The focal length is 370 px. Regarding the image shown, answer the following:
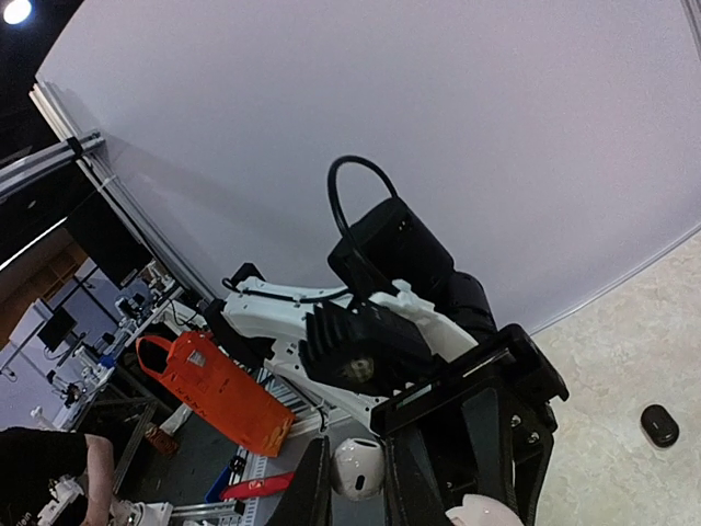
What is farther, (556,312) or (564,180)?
(556,312)

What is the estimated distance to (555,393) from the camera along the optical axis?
171mm

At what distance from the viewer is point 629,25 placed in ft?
1.269

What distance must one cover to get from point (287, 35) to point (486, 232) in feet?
1.396

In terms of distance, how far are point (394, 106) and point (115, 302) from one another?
13.147 feet

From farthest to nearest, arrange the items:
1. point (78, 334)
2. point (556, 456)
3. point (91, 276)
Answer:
point (91, 276), point (78, 334), point (556, 456)

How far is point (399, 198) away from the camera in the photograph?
0.239 meters

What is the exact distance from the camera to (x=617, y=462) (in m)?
0.353

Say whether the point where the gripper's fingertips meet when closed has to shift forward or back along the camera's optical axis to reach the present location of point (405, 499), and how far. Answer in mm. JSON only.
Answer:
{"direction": "back", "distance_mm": 29}

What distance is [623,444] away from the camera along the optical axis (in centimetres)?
36.5

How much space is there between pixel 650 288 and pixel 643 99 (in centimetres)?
32.2

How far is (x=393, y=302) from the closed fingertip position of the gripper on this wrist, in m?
0.074

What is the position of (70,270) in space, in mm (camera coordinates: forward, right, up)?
(3674, -3438, -106)

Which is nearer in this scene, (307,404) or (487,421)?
(487,421)

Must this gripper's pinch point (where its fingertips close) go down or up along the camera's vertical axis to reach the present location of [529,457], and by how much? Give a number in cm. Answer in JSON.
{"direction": "down", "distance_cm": 4.7}

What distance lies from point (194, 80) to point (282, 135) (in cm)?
16.2

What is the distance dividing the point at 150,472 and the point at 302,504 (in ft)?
11.437

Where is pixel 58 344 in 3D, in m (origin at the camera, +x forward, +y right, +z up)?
(2.600, -2.654, -0.752)

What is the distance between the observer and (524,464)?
15.7 centimetres

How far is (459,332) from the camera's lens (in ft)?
0.593

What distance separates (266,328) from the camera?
0.407 m

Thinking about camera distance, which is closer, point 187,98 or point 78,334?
point 187,98

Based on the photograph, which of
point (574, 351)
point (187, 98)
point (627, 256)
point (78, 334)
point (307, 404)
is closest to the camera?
point (187, 98)

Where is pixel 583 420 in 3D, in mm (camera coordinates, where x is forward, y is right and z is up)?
(435, 333, -229)

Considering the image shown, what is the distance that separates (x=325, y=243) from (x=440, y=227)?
186 millimetres

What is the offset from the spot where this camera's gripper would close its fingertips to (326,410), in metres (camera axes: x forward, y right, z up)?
(0.698, -0.058, -0.280)

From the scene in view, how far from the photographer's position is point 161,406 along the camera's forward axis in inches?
123.02
